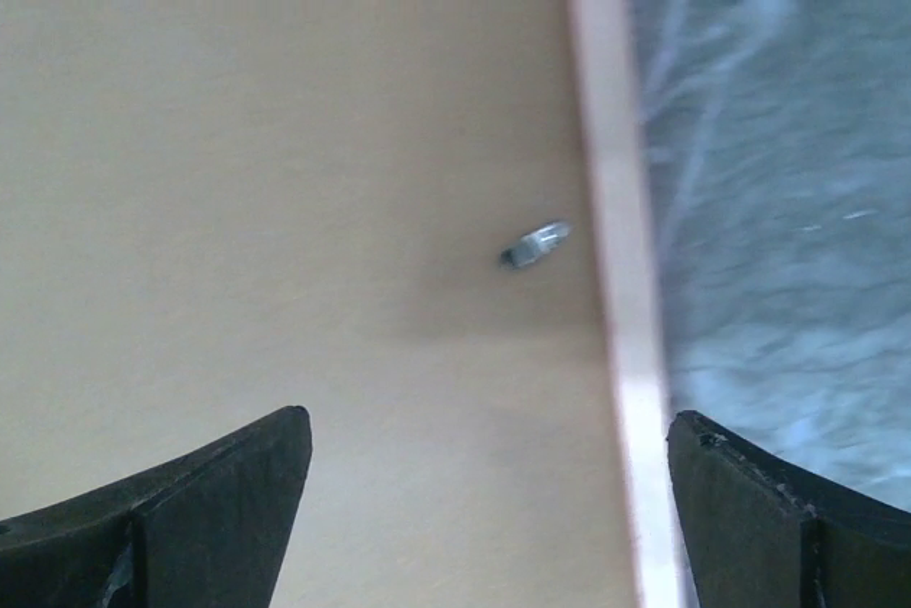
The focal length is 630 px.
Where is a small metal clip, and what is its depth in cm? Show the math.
Location: (524, 253)
Opposite edges: (504, 264), (569, 225)
Apparent span = √((569 - 504)² + (264 - 225)²) = 76 px
True span ≈ 2.4 cm
Depth = focal length · true span / apparent span = 630 · 2.4 / 76 = 19.9 cm
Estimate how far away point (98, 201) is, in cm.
21.0
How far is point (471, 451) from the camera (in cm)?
21.6
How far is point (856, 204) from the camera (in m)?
0.200
